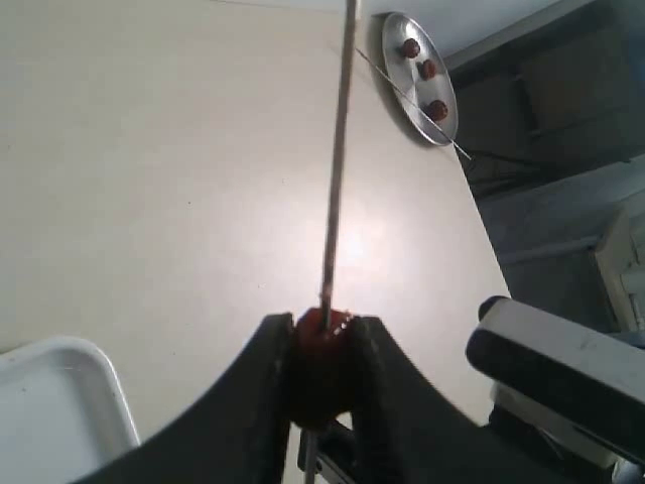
Is point <97, 250> less than 10 cm away from where the picture was taken?
(A) Yes
(B) No
B
What's the z-distance of point <440, 144> from the camera?
(A) 144.9 cm
(B) 71.5 cm
B
what is distance between point <440, 144> and point <336, 299>
(A) 49.2 cm
(B) 17.6 cm
(C) 35.0 cm
(D) 24.8 cm
C
Estimate the distance from the camera to point <27, 445>.
(A) 24.8 cm
(B) 41.1 cm
(C) 112.7 cm
(D) 68.1 cm
A
